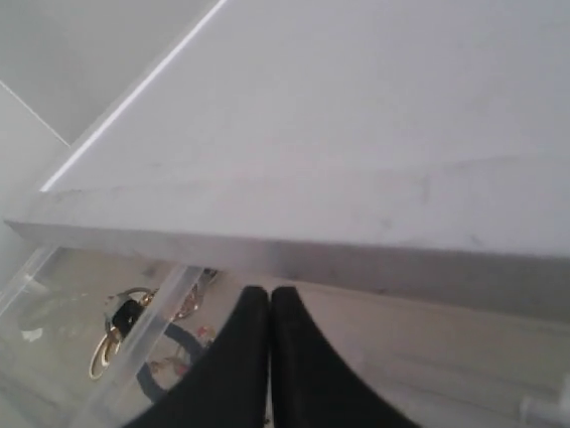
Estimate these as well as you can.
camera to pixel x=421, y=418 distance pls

15.8 centimetres or so.

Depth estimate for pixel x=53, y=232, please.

About 21.3 centimetres.

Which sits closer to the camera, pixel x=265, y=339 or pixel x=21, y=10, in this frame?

Pixel x=265, y=339 is in front.

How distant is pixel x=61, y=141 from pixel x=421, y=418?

It comes to 85.9 centimetres.

